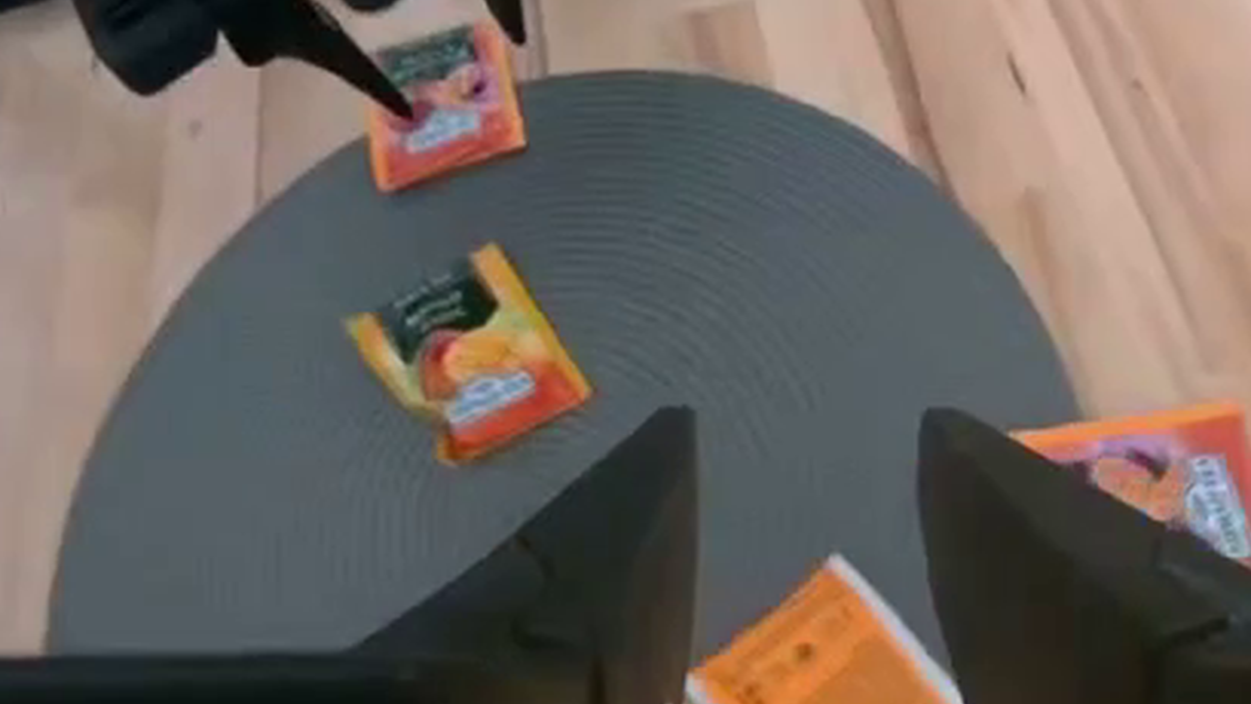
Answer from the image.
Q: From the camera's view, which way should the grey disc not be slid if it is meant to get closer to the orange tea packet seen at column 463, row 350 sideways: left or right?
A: Right.
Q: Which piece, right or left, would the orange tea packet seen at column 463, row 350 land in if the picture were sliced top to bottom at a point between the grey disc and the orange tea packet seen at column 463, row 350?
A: Left.
